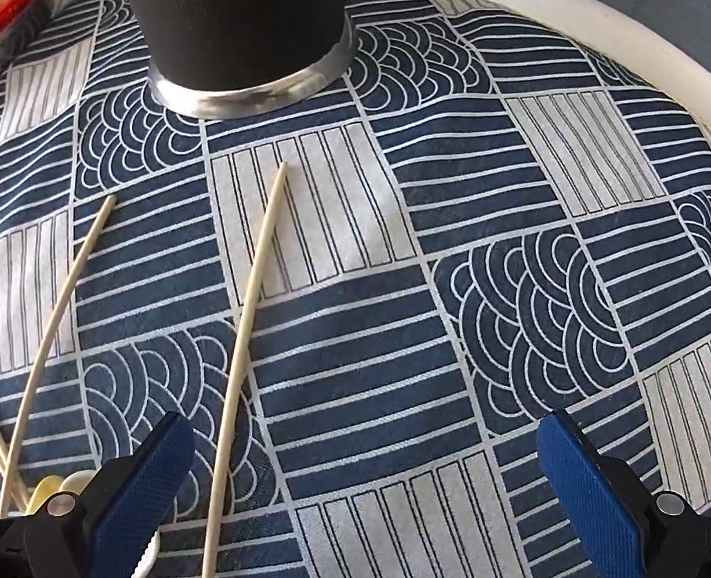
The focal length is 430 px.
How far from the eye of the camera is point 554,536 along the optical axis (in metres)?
0.128

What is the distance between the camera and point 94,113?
189mm

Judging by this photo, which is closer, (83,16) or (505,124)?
(505,124)

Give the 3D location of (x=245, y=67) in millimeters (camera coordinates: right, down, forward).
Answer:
(-49, -99, 167)

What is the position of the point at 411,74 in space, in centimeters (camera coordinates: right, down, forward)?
(2.8, -10.9, 19.5)

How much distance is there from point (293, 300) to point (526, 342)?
0.295 ft

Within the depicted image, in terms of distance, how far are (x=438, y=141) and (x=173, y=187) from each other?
11.9cm

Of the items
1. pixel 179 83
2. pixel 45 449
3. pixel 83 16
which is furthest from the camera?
pixel 83 16

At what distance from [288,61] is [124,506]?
0.182 metres

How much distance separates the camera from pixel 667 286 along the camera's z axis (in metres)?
0.160

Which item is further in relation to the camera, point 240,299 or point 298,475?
point 240,299

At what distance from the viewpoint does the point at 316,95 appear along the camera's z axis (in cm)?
19.0

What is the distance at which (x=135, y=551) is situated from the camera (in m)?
0.070

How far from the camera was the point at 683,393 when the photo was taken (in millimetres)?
145

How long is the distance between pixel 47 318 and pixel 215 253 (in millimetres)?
86

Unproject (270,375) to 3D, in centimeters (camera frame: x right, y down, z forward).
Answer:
(-3.0, 3.1, 14.7)

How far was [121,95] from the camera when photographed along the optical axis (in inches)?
7.60

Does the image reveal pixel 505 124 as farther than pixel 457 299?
Yes

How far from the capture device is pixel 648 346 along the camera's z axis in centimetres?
15.1

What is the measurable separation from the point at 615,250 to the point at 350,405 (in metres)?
0.133

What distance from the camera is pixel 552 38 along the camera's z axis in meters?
0.208

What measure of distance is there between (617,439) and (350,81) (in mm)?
202

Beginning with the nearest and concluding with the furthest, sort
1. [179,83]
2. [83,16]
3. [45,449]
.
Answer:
[45,449] → [179,83] → [83,16]
